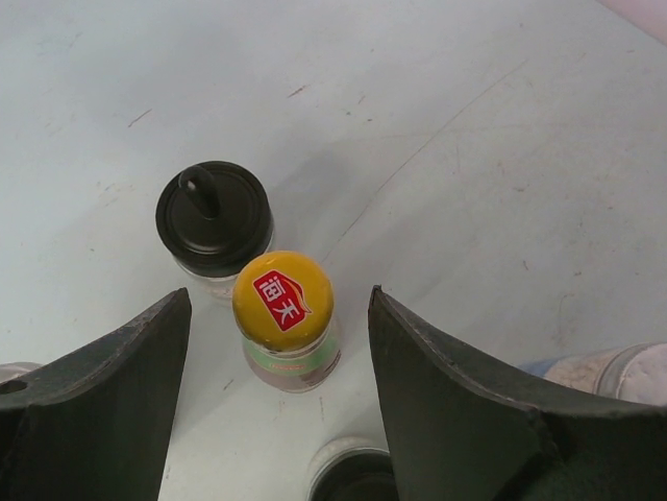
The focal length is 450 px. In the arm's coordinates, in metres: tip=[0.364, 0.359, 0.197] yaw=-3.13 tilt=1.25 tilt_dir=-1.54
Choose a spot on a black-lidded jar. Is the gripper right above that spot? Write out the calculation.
Black-lidded jar: at (212, 209)
Going straight down, the gripper lands at: (277, 301)
Error right in the picture ≈ -0.037 m
Error up in the picture ≈ 0.063 m
Picture right, in the arm's axes = (cos(yaw), sin(yaw)) = (cos(-3.13), sin(-3.13)) = (-1.000, -0.012)
Picture up, in the arm's axes = (-sin(yaw), cos(yaw)) = (0.012, -1.000)
Move = error right * picture right + error up * picture up = -0.037 * (-1.000, -0.012) + 0.063 * (0.012, -1.000) = (0.038, -0.063) m
Goal = tip + move = (0.364, 0.359) + (0.038, -0.063) = (0.402, 0.296) m
Distance to move = sqrt(0.038^2 + (-0.063)^2) = 0.074 m
Lined up (within 0.02 m)? 0.074 >= 0.02, so no
